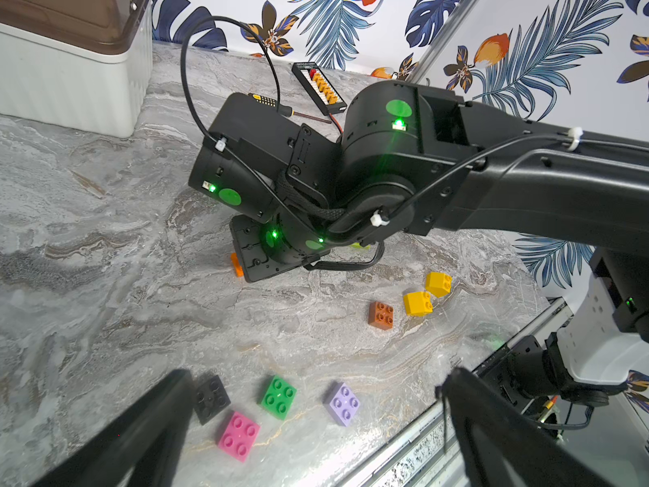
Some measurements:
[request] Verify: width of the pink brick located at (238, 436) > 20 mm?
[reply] yes
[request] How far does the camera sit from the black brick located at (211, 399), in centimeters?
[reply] 28.4 cm
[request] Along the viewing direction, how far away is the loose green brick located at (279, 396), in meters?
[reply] 0.311 m
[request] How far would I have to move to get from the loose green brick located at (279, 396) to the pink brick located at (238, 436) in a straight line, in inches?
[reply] 2.1 in
